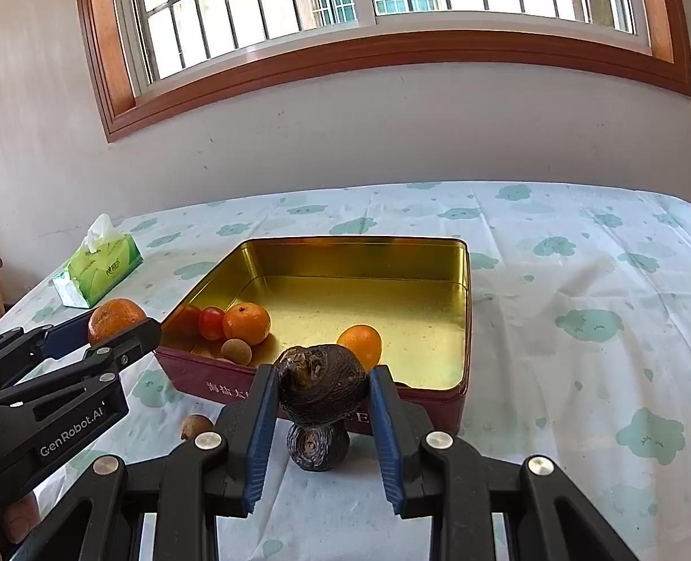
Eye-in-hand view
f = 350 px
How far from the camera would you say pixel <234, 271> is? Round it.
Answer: 14 in
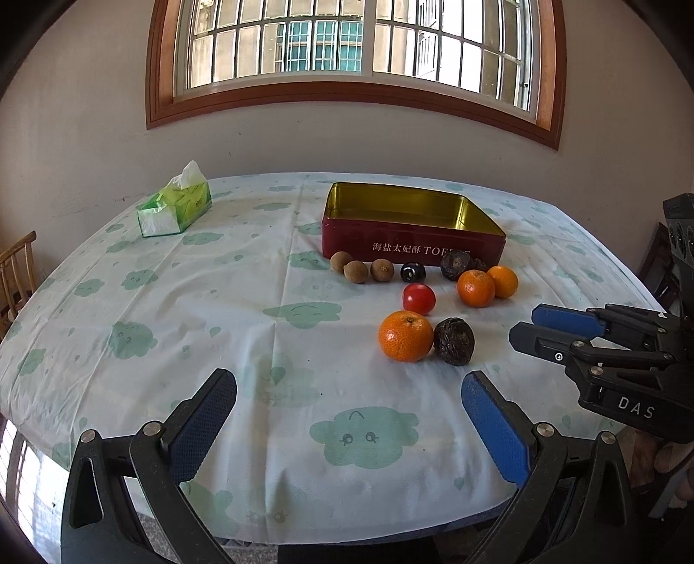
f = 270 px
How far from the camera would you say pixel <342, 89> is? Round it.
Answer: 25 in
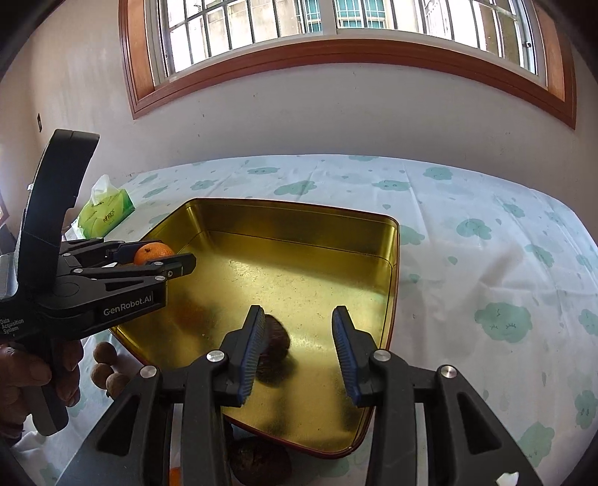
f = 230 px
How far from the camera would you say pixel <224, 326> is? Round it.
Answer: 7 in
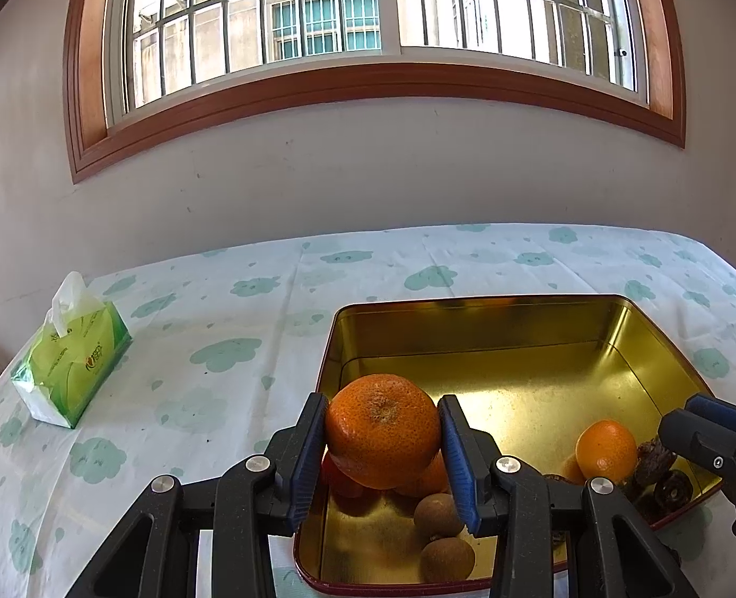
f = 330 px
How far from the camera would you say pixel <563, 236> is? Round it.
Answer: 18 in
